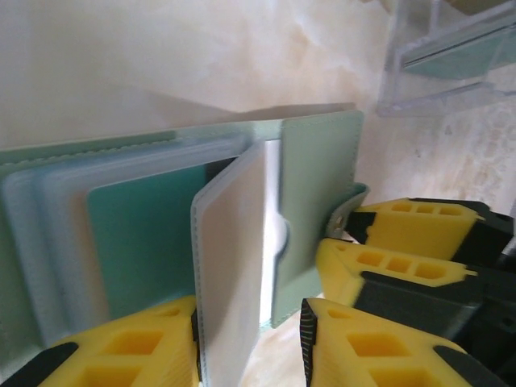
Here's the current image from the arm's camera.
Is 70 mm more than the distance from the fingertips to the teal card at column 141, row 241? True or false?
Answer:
True
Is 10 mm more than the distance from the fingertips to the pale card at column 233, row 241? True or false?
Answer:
False
